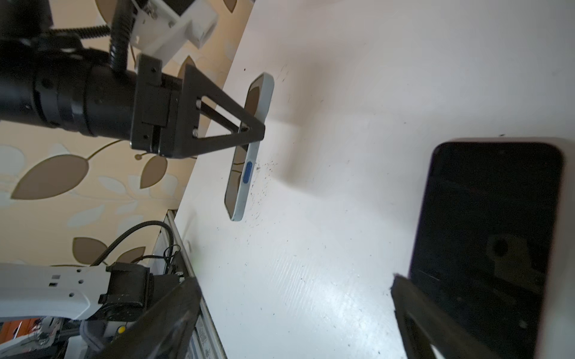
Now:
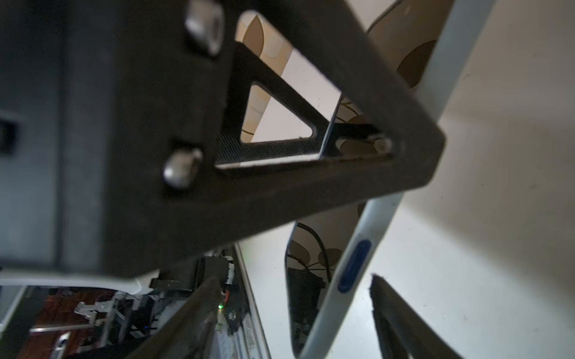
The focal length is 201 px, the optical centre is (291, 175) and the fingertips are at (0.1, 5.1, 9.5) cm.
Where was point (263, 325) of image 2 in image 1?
[213, 319]
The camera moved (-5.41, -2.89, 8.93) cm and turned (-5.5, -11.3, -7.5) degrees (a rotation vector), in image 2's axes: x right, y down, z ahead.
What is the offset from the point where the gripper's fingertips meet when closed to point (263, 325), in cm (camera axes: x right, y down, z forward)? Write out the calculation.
Same point in image 1: (213, 319)
Lens distortion: small
Corrected for the turn = (213, 319) rotated by (5.5, 11.3, 7.5) degrees = (244, 277)
Parallax in y = 277 − 325 = -48 px
Pixels from centre = 277 − 175 = 102 px
Depth = (focal length × move down − pixels from centre × move ahead) / parallax = (201 × (-2.89) − 102 × 8.93) / (-48) = (-580.89 − 910.86) / (-48) = -1491.75 / (-48) = 31.1 cm
Right of the camera ≈ -4.4 cm
Down from the camera ≈ 21.7 cm
From the fingertips = (right, down, depth) − fingertips = (-4.4, 21.7, 31.1) − (0.1, 5.1, 9.5) = (-4.5, 16.6, 21.6) cm
Between the fingers? no
